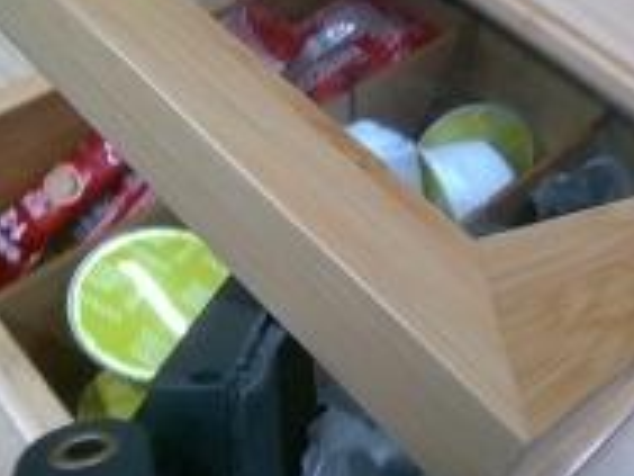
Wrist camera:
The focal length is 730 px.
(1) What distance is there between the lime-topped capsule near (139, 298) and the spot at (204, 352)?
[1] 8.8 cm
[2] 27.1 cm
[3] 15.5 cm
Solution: 3
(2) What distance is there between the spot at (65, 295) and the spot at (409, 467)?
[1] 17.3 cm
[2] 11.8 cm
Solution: 2
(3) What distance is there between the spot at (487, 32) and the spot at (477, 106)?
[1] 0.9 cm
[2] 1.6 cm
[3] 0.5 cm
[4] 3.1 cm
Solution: 4
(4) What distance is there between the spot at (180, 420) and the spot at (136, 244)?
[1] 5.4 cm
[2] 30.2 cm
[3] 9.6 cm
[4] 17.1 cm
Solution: 4
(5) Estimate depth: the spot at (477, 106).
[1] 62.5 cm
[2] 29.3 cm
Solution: 2
